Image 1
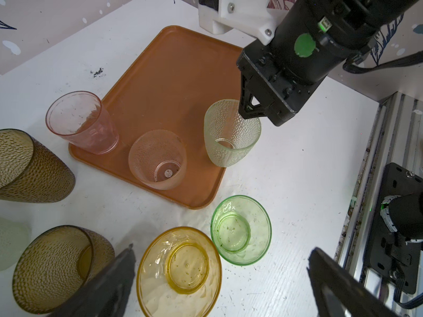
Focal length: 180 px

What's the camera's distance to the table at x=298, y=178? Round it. 32 cm
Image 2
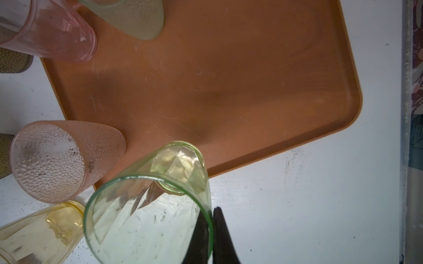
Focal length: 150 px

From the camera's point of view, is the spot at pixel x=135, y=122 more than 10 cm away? yes
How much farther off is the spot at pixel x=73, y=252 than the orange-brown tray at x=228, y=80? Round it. 4 cm
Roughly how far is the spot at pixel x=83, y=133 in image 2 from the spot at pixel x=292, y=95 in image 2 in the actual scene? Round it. 24 cm
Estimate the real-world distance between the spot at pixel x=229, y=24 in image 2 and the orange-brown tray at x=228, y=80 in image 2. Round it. 7 cm
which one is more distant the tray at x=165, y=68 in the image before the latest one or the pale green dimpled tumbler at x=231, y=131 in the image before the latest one the tray
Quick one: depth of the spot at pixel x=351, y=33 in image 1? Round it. 10 cm
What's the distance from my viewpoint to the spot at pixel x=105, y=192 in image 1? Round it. 30 cm
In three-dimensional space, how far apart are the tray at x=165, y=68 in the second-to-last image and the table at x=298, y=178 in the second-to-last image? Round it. 36 cm
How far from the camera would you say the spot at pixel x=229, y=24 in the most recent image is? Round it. 19 cm
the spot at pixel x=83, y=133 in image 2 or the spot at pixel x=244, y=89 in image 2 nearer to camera the spot at pixel x=83, y=133 in image 2
